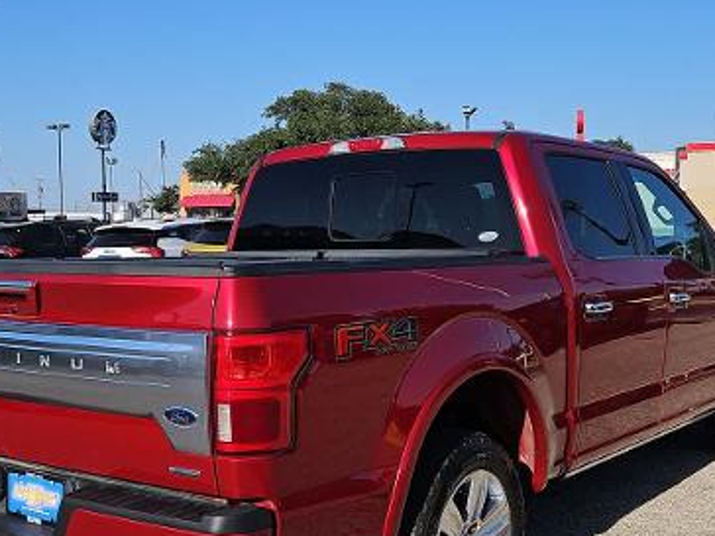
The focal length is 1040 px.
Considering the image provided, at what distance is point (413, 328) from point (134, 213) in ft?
215

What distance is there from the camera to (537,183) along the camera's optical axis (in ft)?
14.5

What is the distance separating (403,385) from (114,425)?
888 mm

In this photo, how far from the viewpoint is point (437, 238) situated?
460 centimetres

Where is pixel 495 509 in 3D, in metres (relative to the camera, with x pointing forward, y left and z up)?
(3.76, -0.51, -0.89)

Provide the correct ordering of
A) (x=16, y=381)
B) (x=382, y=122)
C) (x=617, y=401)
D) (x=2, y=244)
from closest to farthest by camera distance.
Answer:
1. (x=16, y=381)
2. (x=617, y=401)
3. (x=2, y=244)
4. (x=382, y=122)

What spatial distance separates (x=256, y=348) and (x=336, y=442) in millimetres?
414

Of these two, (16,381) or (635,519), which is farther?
(635,519)

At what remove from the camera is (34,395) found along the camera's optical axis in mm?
3307

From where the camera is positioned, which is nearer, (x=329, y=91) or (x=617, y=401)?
(x=617, y=401)

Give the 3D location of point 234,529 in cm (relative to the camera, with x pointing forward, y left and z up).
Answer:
(279, 33, -71)

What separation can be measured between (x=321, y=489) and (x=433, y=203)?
1.96 meters

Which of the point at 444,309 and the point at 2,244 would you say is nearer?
the point at 444,309

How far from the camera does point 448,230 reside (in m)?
4.59

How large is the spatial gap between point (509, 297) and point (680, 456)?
3484mm

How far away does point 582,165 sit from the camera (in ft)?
15.9

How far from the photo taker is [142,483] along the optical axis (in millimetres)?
3070

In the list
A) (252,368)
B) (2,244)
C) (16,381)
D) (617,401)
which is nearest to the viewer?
(252,368)

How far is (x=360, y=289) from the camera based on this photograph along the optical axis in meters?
3.11

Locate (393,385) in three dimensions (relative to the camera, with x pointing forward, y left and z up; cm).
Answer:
(319, -11, -36)

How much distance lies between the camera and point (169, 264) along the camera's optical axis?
3194 mm

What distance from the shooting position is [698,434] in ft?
22.6

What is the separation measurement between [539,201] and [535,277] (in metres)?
0.44
